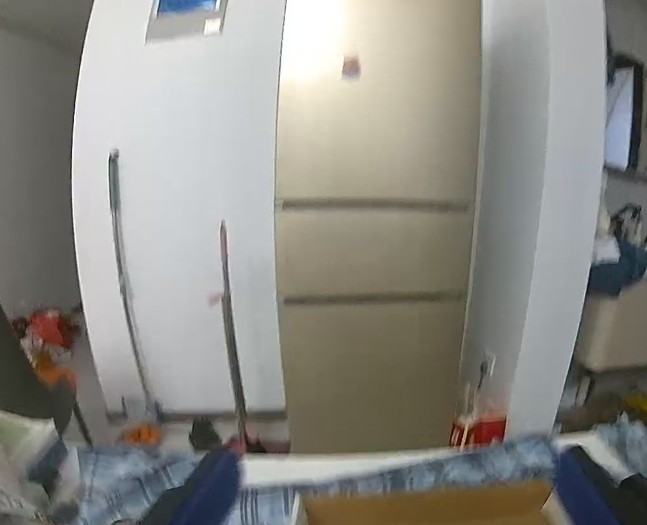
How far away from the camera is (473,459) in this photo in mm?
375

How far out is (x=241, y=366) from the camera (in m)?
1.609

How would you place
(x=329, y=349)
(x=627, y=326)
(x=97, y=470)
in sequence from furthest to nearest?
(x=627, y=326)
(x=329, y=349)
(x=97, y=470)

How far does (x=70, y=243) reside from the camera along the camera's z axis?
3.048 m

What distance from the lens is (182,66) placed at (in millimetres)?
1368

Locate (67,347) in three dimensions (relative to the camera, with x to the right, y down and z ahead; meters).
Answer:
(-1.915, 0.499, 2.419)

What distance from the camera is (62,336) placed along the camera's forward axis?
239.1 centimetres

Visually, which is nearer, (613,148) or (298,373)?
(298,373)

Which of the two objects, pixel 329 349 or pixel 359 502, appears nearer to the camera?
pixel 359 502

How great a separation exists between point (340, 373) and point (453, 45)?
0.966 metres

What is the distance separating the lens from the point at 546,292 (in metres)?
1.150

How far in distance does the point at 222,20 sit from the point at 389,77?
34.17 inches

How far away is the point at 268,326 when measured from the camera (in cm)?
159.3

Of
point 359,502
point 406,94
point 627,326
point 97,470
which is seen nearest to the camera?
point 359,502

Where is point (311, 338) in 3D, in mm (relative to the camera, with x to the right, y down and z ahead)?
(-34, 207, 1068)

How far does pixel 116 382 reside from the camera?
161.3cm

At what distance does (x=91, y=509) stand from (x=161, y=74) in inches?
60.72

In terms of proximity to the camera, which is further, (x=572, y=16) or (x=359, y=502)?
(x=572, y=16)

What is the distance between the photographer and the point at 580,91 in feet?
3.311

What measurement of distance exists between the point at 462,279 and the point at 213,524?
104.9 cm

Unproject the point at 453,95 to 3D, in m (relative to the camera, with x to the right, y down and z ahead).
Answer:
(0.318, -0.455, 0.943)

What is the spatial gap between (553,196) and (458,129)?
1.337ft

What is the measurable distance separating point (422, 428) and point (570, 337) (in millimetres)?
631
